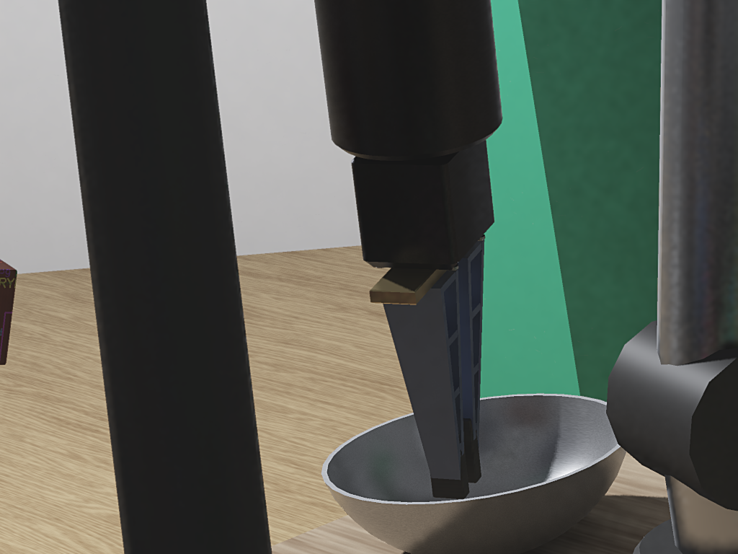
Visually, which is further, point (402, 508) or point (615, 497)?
point (615, 497)

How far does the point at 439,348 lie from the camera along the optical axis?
118.3cm

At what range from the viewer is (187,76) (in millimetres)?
831

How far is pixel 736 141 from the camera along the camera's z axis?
1.318 m

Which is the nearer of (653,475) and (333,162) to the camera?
(653,475)

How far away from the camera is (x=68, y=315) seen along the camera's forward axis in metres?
4.735

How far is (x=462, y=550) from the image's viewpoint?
148.8 cm

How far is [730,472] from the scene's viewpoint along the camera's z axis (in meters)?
1.332

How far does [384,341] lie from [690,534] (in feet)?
9.483

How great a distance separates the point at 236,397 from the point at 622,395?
1.881 feet

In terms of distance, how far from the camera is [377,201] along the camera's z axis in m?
1.163

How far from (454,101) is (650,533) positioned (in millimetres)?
360

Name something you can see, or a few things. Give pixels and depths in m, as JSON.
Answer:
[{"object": "bowl", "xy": [508, 462], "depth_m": 1.607}]

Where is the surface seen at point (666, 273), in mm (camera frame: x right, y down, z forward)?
(143, -2, 1350)

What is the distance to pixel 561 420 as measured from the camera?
5.246ft

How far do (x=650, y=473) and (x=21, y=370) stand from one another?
2.933 m

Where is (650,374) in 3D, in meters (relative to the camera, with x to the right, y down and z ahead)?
(0.137, 0.047, 1.366)
